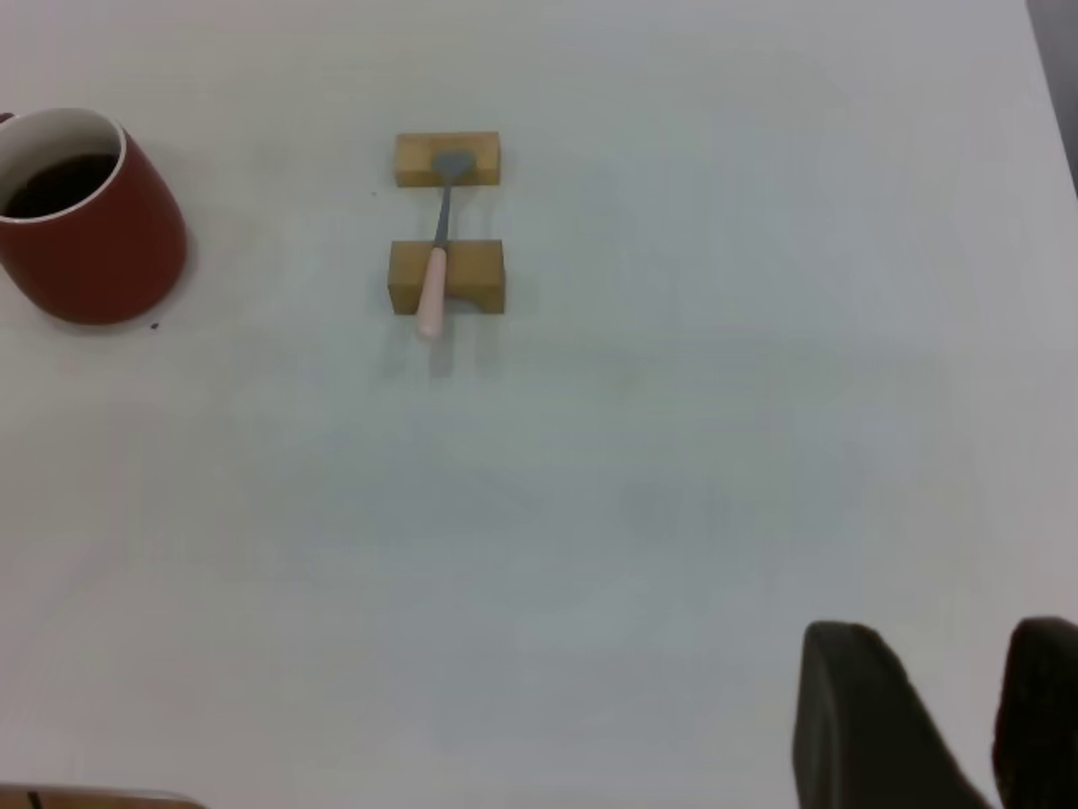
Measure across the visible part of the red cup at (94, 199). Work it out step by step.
True size ≈ 10.9 cm
Edge pixels: (94, 112), (94, 324)
Size in pixels = 324 − 112 = 212 px
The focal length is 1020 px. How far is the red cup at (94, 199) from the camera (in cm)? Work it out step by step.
Distance = focal length × true size ÷ size in pixels = 1020 × 10.9 ÷ 212 = 52.4 cm
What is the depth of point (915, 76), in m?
0.628
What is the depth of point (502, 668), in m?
0.463
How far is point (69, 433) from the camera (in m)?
0.526
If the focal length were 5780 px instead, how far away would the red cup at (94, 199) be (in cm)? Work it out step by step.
Distance = focal length × true size ÷ size in pixels = 5780 × 10.9 ÷ 212 = 297.2 cm
